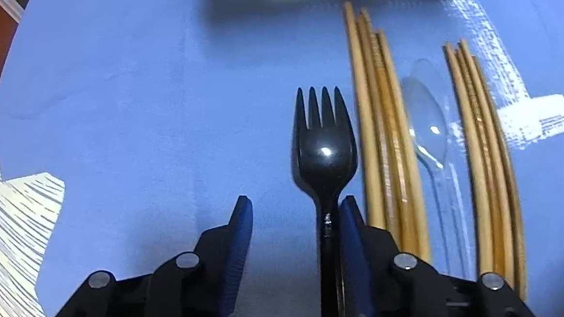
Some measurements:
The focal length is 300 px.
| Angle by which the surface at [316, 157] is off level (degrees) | 4 |
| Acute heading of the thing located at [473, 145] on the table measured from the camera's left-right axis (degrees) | 86 |
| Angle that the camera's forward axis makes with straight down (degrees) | 13 |
